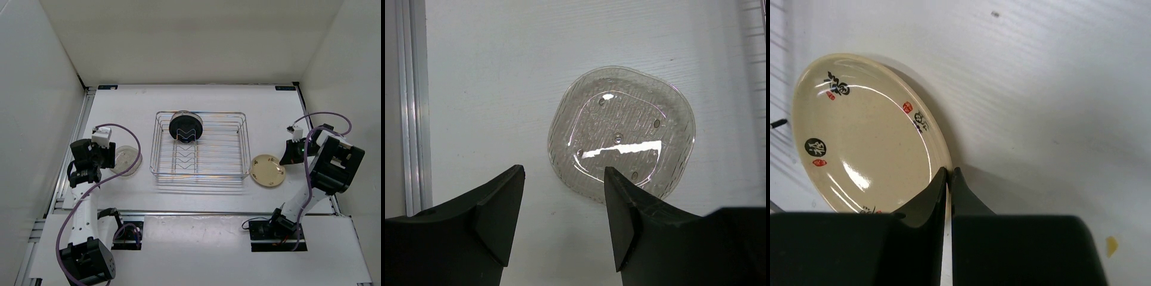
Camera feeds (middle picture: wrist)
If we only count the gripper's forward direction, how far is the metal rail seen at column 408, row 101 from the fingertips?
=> Around 17.2 centimeters forward.
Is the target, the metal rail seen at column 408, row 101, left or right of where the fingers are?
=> Left.
